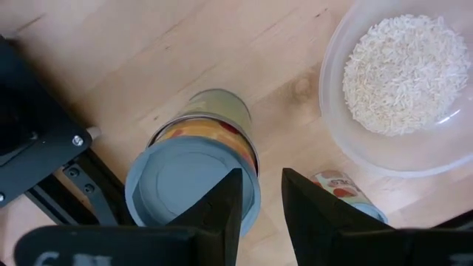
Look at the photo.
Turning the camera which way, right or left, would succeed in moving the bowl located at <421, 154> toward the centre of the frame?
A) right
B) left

A)

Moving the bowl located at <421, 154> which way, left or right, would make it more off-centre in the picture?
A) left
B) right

B)

